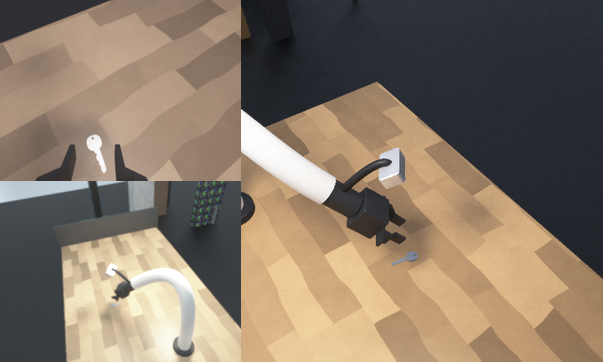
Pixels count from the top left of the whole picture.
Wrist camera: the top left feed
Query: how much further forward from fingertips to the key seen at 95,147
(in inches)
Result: 2.4in.
